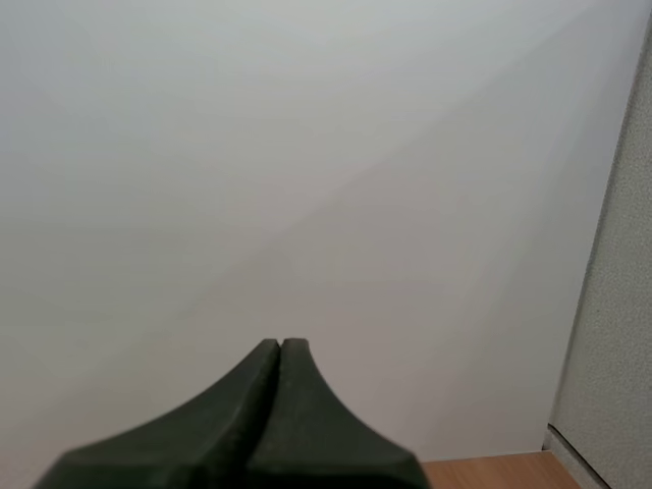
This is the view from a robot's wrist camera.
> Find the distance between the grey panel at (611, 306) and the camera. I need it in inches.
about 18.7 inches
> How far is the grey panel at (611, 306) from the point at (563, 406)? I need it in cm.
about 17.8 centimeters
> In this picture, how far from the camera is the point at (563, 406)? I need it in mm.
about 560 millimeters
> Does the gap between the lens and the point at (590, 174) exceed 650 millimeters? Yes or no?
no
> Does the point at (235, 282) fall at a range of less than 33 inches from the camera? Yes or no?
yes
